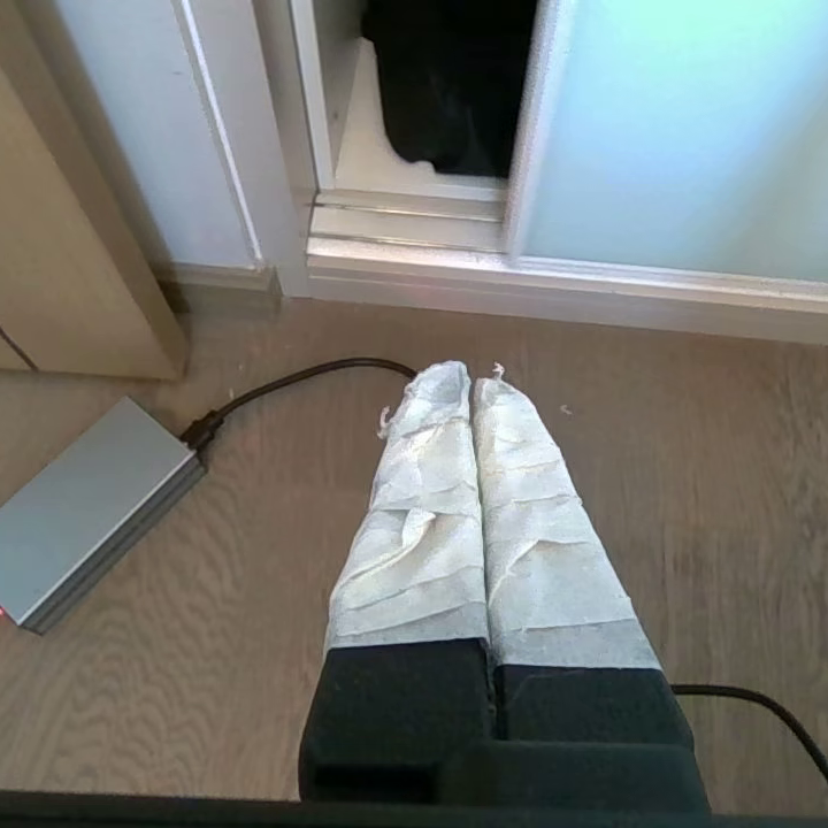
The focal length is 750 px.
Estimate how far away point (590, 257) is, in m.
0.791
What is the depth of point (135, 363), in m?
0.771
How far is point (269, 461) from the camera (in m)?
0.784
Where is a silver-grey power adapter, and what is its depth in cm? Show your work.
Position in the image: (51, 542)
Edge pixels: (43, 471), (122, 556)
Size in the image = sqrt((122 - 43)**2 + (556 - 471)**2) = 116 px
Actual size ~ 11.3 cm
Distance = focal length * actual size / size in the image = 750 * 11.3 / 116 = 73.1 cm
